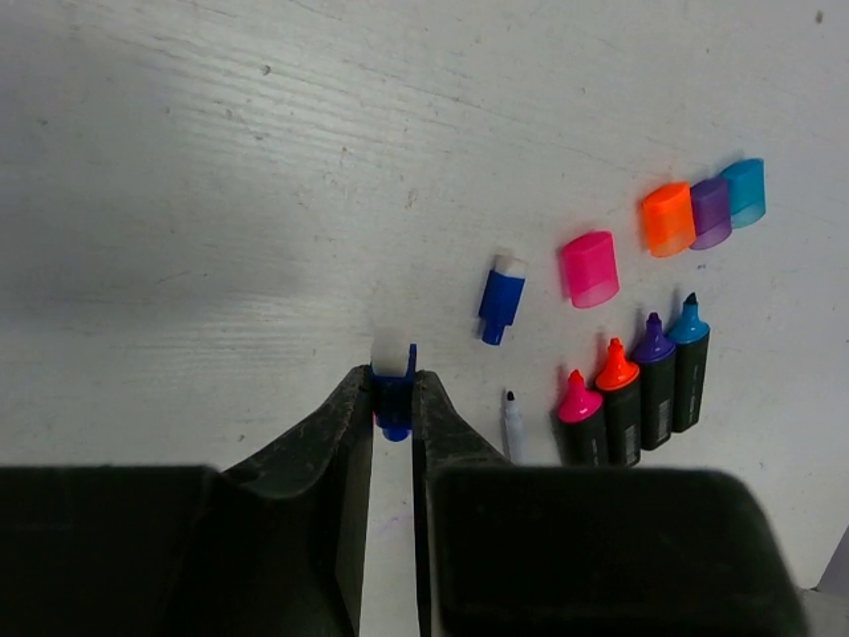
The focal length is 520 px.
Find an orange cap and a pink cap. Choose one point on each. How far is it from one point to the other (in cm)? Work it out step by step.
Orange cap: pixel (667, 209), depth ≈ 25.6 cm
Pink cap: pixel (588, 259), depth ≈ 24.4 cm
Offset across the image ≈ 5.1 cm
Depth offset = 25.6 - 24.4 = 1.2 cm
Total distance = √(offset across the image² + depth offset²) = √(5.1² + 1.2²) = 5.2 cm
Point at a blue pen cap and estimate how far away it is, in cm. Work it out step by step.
Location: (744, 175)
Edges: (740, 161), (754, 222)
Size in the image = √((754 - 740)² + (222 - 161)²) = 63 px
Physical size ≈ 3.4 cm
Distance from the camera = focal length × physical size / size in the image = 520 × 3.4 / 63 = 28.1 cm
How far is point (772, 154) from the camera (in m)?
0.297
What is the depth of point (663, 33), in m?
0.234
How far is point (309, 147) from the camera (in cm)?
18.4
